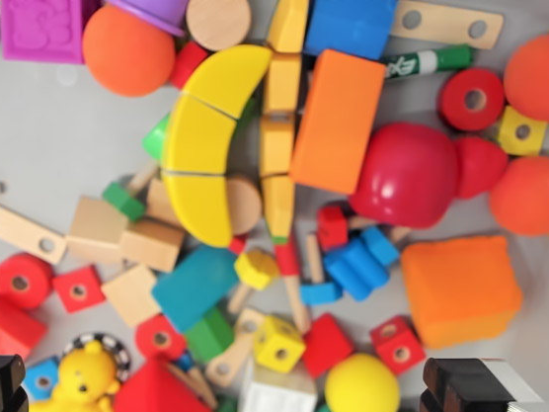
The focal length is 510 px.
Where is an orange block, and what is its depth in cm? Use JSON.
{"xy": [338, 119], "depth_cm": 34.1}
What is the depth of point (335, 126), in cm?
34.1
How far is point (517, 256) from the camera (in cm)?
42.4
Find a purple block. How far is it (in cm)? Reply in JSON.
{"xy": [41, 28], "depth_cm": 33.2}
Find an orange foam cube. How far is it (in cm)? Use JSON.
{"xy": [459, 288], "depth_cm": 39.1}
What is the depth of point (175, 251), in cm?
38.9
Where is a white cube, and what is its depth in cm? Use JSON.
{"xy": [276, 410], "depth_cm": 41.5}
